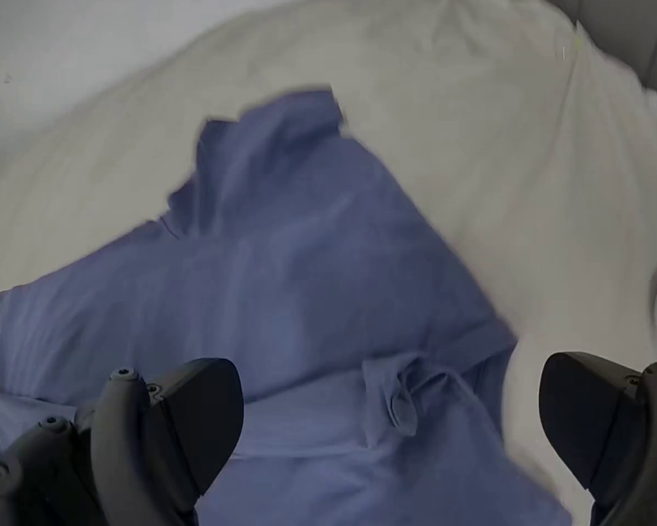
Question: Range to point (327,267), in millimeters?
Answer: About 214 mm.

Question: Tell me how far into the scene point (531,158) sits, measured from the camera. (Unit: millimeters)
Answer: About 199 mm.

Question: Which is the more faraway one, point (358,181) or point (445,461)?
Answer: Point (358,181) is deeper.

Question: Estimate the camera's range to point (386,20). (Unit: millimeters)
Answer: It's about 384 mm away.

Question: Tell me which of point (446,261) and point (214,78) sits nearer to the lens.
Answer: That's point (446,261).

